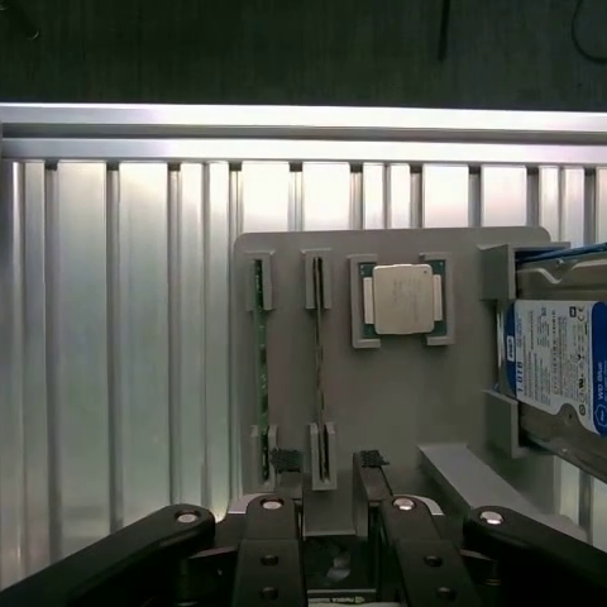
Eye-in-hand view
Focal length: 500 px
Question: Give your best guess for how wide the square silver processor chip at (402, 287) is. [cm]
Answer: Around 3.8 centimetres, I'd say.

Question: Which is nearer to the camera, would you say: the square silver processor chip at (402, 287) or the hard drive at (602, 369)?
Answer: The hard drive, I think.

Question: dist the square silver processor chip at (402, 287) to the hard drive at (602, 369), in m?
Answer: I get 0.124 metres.

